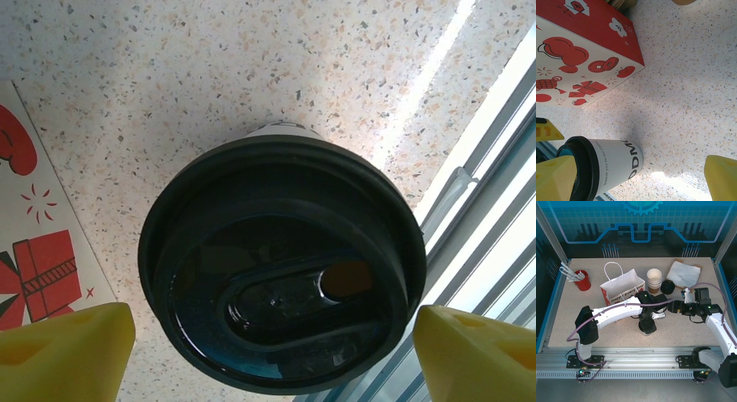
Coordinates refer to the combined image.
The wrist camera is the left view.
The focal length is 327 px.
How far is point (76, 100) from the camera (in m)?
0.191
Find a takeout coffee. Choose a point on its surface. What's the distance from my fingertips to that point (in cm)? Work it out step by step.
Where the fingertips would meet: at (272, 320), depth ≈ 9.3 cm
Takeout coffee: at (281, 268), depth ≈ 8.7 cm
Ahead = object depth − fingertip depth = 8.7 − 9.3 = -0.6 cm
Right of the fingertips ≈ 0.2 cm
Down from the fingertips ≈ -1.6 cm
Total distance = √(ahead² + right² + down²) = √((-0.6)² + 0.2² + (-1.6)²) = 1.7 cm
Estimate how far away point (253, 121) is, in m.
0.191
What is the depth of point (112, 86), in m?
0.187
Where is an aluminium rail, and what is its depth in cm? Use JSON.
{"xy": [493, 193], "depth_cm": 20.4}
